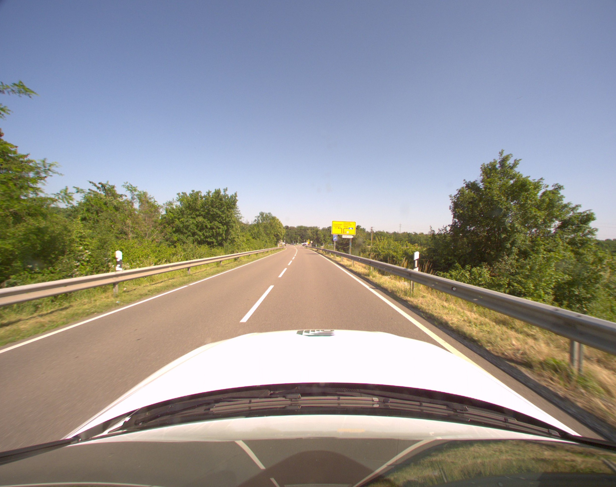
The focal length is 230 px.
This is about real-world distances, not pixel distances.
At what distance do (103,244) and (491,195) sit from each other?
15.1m

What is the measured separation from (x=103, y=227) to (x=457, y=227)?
14992mm

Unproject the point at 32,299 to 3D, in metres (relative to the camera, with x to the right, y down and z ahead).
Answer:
(-5.37, 1.09, 4.43)

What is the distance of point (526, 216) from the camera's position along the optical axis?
32.2 feet

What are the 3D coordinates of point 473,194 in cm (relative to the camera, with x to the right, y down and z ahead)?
(760, -223, 1087)

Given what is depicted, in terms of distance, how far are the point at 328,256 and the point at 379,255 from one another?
17.2 ft

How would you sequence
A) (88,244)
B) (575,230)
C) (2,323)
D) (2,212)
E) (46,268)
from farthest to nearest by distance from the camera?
1. (575,230)
2. (88,244)
3. (46,268)
4. (2,212)
5. (2,323)

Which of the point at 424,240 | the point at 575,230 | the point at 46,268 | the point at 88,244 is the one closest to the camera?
the point at 46,268

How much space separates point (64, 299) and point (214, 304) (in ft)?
15.7

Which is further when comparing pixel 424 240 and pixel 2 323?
pixel 424 240

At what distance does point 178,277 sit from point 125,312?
20.5ft

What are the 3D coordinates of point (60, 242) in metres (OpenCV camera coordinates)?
(-7.57, 0.01, 6.94)

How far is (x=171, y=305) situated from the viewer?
5.84 m

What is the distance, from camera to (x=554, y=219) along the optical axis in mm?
10410

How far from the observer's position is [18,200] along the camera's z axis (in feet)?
16.5

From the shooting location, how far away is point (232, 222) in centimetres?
2526

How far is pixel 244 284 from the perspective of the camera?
28.8 ft

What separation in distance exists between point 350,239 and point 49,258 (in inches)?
1243

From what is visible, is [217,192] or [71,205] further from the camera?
[217,192]

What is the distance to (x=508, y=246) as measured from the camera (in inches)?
373

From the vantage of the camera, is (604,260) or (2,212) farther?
(604,260)

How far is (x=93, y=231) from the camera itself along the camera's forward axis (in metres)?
8.58

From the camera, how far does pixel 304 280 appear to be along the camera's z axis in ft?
31.1
